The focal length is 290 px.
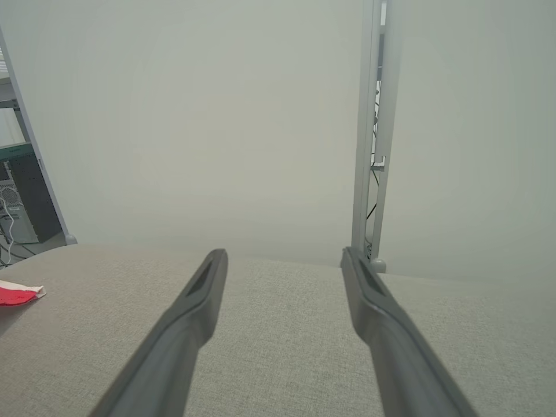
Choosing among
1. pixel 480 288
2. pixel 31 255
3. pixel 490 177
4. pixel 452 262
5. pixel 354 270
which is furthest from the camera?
pixel 31 255

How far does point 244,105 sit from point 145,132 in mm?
296

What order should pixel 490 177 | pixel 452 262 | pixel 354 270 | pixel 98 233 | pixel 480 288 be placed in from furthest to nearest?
pixel 98 233 > pixel 452 262 > pixel 490 177 > pixel 480 288 > pixel 354 270

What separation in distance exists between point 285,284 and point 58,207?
0.949 meters

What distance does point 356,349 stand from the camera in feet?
0.933

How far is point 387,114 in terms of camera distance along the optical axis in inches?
24.43

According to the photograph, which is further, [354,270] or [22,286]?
[22,286]

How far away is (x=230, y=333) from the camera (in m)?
0.314

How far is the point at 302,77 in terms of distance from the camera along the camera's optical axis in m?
0.640

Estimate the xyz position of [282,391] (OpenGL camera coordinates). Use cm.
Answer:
(0.3, -16.4, -24.3)

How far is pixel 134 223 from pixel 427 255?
85.9 centimetres

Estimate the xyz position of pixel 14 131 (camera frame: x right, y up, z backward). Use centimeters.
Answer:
(-223.5, 65.6, -241.4)

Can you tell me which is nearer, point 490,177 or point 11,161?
point 490,177

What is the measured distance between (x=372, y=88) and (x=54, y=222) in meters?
1.918

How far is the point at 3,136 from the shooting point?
7.814 ft

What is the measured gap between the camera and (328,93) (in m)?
0.636

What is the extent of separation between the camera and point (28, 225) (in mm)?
1530

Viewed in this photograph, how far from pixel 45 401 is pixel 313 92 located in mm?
657

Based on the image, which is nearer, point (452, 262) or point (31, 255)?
point (452, 262)

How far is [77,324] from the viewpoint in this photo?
34.4 cm

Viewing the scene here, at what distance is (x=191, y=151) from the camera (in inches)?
30.37

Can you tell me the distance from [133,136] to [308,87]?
1.630 feet

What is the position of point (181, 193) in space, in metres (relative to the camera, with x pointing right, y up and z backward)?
(-0.277, 0.041, -0.824)
